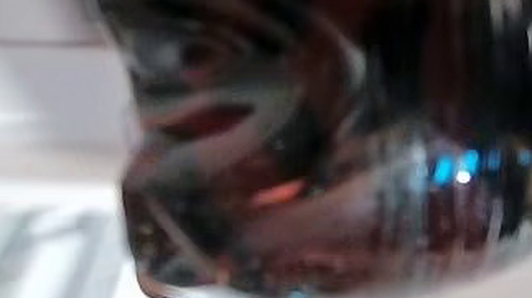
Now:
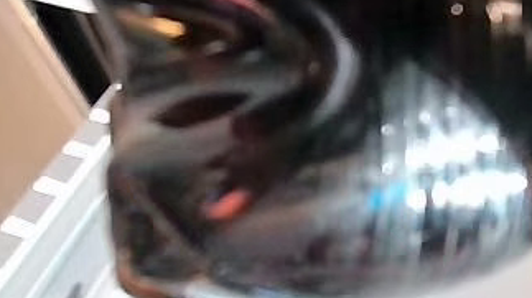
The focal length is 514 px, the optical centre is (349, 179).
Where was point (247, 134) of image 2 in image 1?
moved
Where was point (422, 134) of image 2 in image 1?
moved
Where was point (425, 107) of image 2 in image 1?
moved
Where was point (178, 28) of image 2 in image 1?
moved
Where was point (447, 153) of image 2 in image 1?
moved
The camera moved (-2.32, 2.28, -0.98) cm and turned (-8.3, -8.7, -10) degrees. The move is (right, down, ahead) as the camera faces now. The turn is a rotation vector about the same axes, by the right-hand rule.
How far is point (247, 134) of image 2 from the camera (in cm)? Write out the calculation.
Same point in image 1: it moved, so can't triangulate
Depth ≈ 9.3 cm
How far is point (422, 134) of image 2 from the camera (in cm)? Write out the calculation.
Same point in image 1: it moved, so can't triangulate
Depth ≈ 9.6 cm
